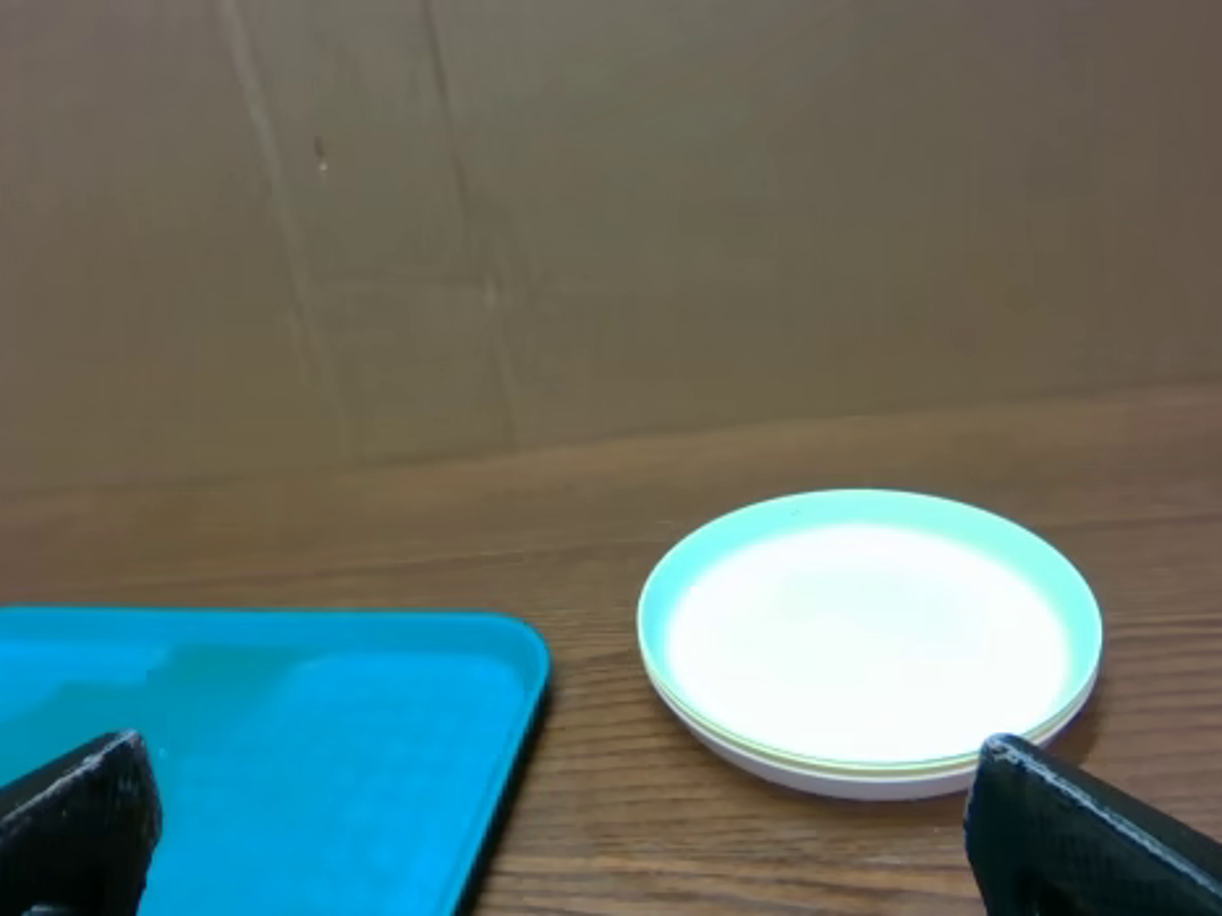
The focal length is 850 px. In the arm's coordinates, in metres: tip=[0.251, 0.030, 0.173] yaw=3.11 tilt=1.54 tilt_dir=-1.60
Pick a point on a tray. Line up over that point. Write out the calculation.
Tray: at (176, 760)
Where the gripper would land: below the image
Error right in the image ≈ -0.213 m
Error up in the image ≈ 0.221 m
Image right, in the arm's axes = (cos(yaw), sin(yaw)) = (cos(3.11), sin(3.11)) = (-1.000, 0.032)
Image up, in the arm's axes = (-sin(yaw), cos(yaw)) = (-0.032, -1.000)
Move = error right · image right + error up · image up = -0.213 · (-1.000, 0.032) + 0.221 · (-0.032, -1.000) = (0.206, -0.228) m
Target = tip + move = (0.251, 0.030) + (0.206, -0.228) = (0.457, -0.198) m
Length of the move = √(0.206² + (-0.228)²) = 0.307 m
Lined up before moving (within 0.02 m)? 0.307 ≥ 0.02, so no
